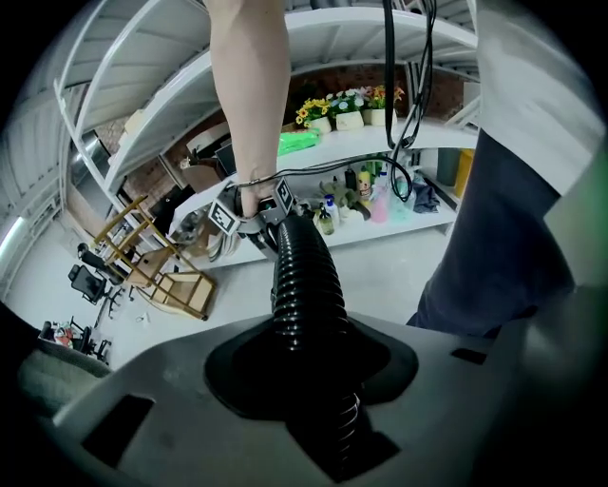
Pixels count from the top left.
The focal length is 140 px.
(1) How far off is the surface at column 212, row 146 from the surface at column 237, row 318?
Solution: They're about 101.9 cm apart.
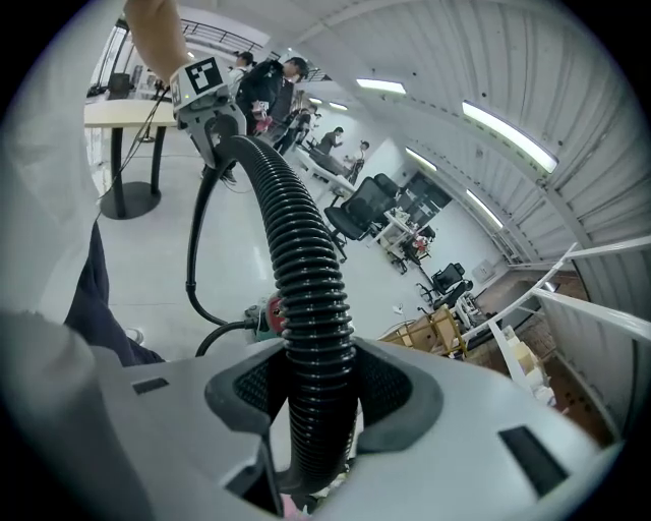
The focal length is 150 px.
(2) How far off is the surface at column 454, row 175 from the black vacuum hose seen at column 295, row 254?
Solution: They're about 503.4 cm apart.
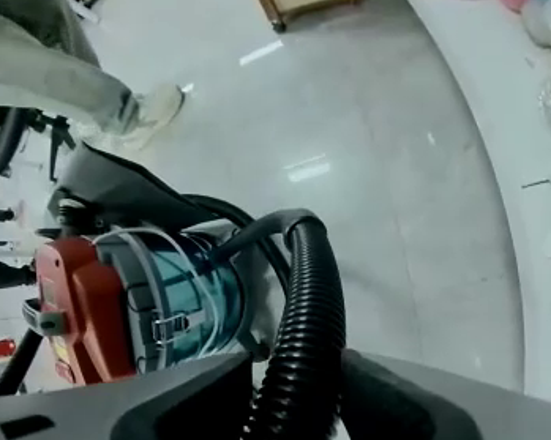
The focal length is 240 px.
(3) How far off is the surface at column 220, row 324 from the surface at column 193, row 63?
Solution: They're about 91.7 cm apart.
